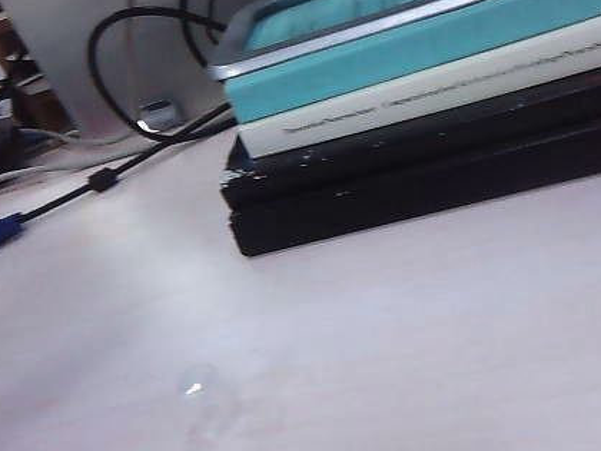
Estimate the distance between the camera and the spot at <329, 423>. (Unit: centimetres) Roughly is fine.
28 centimetres
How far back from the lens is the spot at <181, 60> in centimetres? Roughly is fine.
63 centimetres
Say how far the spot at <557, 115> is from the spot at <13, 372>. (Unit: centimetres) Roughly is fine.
35 centimetres
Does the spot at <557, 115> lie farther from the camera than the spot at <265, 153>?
no
